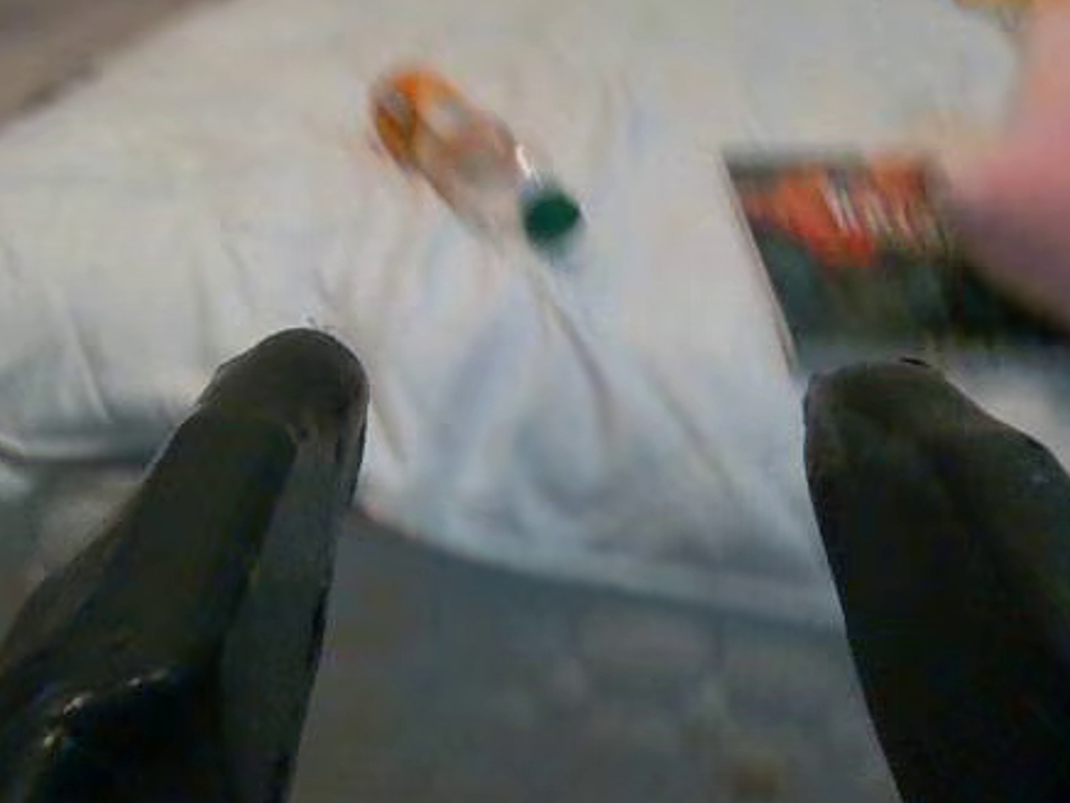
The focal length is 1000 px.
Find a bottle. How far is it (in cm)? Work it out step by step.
Pixel: (466, 153)
Edges: (443, 198), (506, 126)
Span in the image = √((506 - 443)² + (198 - 126)²) = 96 px
Physical span ≈ 5.9 cm
Distance = focal length × physical span / span in the image = 1000 × 5.9 / 96 = 61.5 cm
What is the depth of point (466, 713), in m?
0.534
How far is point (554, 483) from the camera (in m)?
0.474
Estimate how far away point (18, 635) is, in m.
0.061
